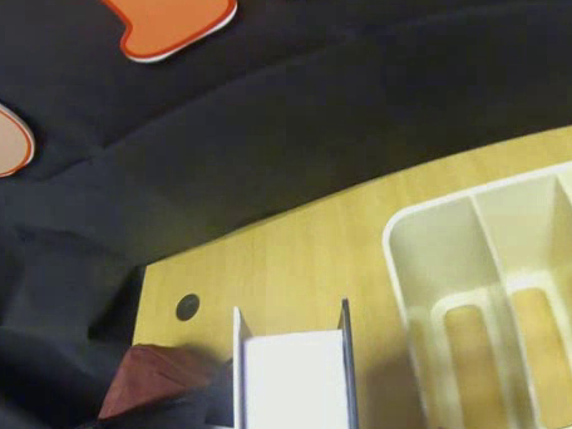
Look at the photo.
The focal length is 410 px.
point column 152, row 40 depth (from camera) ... 329 mm
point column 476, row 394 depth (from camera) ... 362 mm
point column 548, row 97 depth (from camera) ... 416 mm
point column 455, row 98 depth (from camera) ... 428 mm
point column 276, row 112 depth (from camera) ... 442 mm
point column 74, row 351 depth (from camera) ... 674 mm
